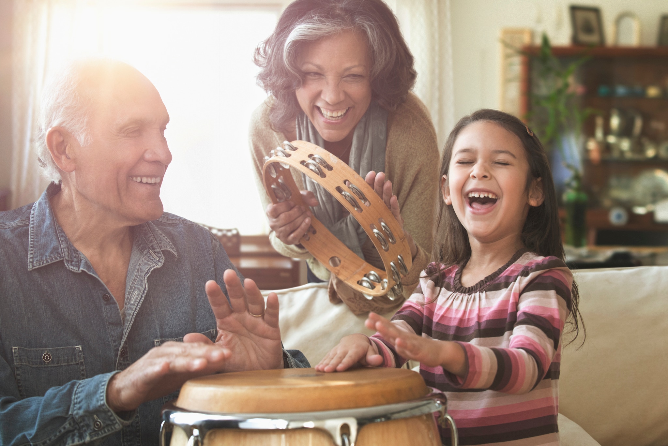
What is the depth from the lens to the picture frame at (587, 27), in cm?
450.0
